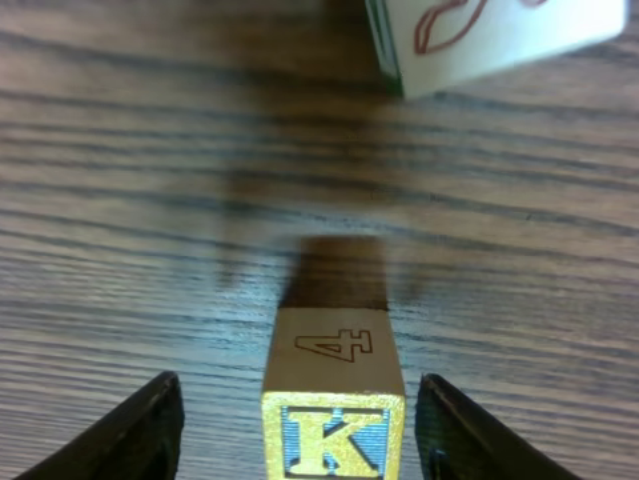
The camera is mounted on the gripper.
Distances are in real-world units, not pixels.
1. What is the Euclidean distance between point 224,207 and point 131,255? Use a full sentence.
A straight line from point 224,207 to point 131,255 would be 2.9 cm long.
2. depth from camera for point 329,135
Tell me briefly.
The camera is separated from point 329,135 by 9.5 cm.
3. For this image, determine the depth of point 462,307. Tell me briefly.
In camera coordinates, point 462,307 has a depth of 11.3 cm.
